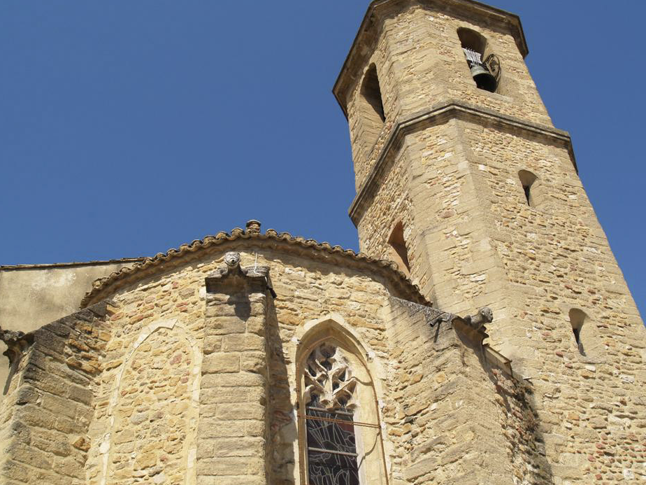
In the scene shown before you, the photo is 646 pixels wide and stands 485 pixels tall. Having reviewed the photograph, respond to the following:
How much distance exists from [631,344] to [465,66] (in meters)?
6.37

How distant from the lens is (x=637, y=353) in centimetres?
937

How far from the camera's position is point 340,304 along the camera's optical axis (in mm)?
8167

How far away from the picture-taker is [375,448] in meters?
7.33

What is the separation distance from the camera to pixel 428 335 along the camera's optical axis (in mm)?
7635

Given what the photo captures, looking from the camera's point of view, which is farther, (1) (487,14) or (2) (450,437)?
(1) (487,14)

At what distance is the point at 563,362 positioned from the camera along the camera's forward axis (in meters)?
8.89

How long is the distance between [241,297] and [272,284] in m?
0.95

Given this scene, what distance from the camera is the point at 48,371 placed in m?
7.33

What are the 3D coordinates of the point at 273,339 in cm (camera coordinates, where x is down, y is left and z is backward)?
(105, 54, -744)

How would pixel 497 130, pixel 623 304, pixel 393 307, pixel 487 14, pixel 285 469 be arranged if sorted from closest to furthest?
pixel 285 469, pixel 393 307, pixel 623 304, pixel 497 130, pixel 487 14

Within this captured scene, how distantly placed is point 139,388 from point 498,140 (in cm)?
749

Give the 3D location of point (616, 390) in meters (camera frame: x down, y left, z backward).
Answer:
(1.90, -3.77, -8.84)

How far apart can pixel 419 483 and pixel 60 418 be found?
12.3 ft

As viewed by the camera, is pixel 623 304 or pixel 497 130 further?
pixel 497 130

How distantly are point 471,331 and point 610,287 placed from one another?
3683 millimetres

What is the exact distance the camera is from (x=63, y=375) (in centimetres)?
746

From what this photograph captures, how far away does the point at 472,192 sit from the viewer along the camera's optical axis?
34.7ft

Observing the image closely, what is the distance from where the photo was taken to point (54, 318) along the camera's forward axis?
961 centimetres

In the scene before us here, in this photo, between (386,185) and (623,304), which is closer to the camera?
(623,304)

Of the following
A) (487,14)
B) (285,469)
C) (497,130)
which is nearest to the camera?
(285,469)

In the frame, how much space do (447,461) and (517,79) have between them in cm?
919

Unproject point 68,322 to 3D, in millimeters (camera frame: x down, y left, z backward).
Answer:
(913, 2894, -7822)
